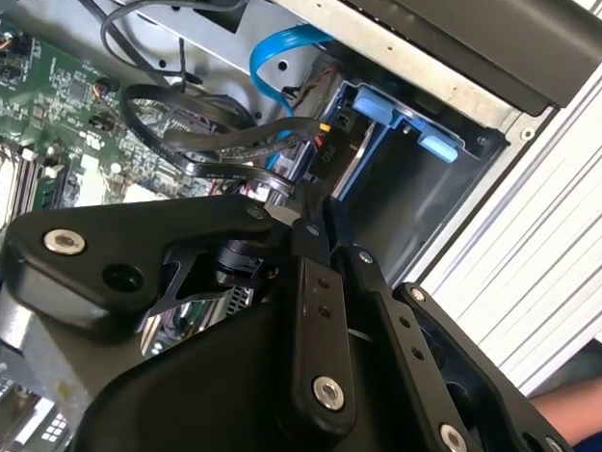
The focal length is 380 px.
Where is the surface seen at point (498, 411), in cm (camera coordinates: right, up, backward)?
(4.4, -4.1, -8.4)

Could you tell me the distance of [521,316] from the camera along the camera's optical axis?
372 mm

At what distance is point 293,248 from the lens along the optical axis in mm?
107

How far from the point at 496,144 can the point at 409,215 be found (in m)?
0.067

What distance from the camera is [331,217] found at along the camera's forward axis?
147 millimetres

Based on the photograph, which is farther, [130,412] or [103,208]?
[103,208]

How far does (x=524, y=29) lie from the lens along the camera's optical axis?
128mm

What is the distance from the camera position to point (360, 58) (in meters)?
0.154

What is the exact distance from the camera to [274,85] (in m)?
0.209

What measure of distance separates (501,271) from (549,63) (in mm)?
262

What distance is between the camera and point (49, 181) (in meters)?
0.307

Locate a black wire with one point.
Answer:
(226,144)

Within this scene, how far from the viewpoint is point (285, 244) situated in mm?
114

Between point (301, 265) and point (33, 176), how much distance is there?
31.0 cm

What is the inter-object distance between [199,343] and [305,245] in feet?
0.154

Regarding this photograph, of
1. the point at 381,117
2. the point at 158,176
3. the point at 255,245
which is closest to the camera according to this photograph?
the point at 255,245

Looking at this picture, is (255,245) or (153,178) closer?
(255,245)

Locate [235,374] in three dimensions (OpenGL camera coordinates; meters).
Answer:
(-0.012, -0.027, -0.070)
